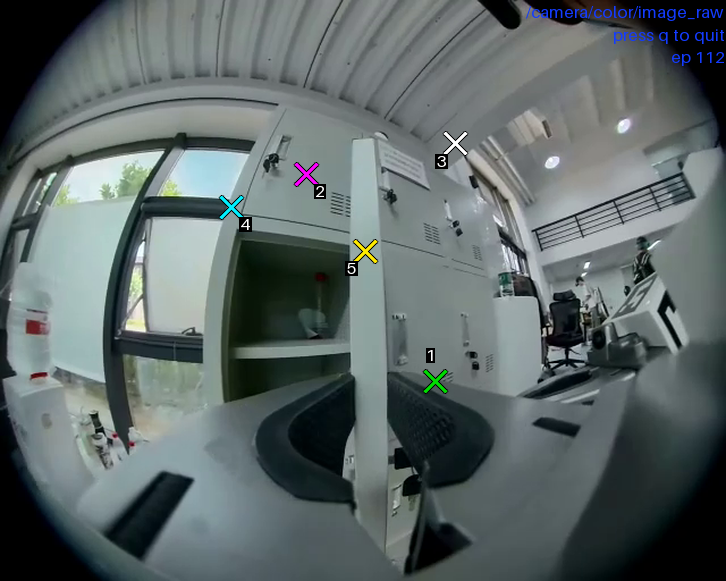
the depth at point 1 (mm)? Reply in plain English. Looking through the camera, point 1 is about 66 millimetres away.
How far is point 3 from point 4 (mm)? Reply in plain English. distance from point 3 to point 4 is roughly 1830 millimetres
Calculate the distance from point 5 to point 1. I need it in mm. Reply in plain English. Measured point to point, point 5 and point 1 are 75 millimetres apart.
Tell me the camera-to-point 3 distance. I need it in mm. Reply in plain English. Relative to the camera, point 3 sits at a depth of 1170 millimetres.
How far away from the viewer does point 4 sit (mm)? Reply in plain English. From the lens, point 4 is about 255 millimetres away.
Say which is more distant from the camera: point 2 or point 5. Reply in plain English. Ranking point 2 and point 5 by depth, the farther comes out as point 2.
